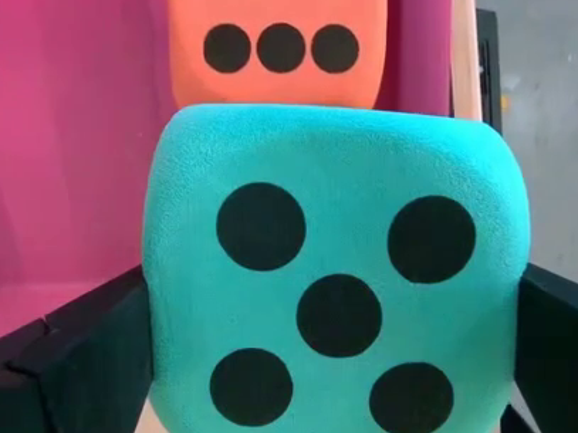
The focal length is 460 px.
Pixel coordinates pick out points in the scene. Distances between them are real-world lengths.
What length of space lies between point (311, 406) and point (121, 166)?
0.19m

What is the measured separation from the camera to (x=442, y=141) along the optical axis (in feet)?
0.28

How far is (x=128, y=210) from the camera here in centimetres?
24.8

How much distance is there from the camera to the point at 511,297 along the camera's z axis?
9.1cm

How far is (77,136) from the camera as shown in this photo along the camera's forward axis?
0.792ft

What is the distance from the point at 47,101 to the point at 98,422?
0.21m

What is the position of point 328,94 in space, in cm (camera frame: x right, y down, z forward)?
(1.4, -4.3, 16.3)

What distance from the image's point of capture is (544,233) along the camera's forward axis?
43.02 inches

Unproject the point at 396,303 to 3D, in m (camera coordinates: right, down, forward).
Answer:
(0.021, 0.017, 0.090)

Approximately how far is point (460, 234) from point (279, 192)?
1.39 inches

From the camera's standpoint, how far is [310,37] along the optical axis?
160 mm

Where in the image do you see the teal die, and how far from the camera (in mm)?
[335,284], 89 mm

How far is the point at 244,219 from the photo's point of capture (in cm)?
8.8

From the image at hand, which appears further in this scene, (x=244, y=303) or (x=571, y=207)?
(x=571, y=207)

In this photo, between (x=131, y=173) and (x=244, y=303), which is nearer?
(x=244, y=303)

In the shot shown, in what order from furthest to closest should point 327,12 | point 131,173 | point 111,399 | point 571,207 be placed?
point 571,207 → point 131,173 → point 327,12 → point 111,399

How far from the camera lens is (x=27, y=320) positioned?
25.5 cm

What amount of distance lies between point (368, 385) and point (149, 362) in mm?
44
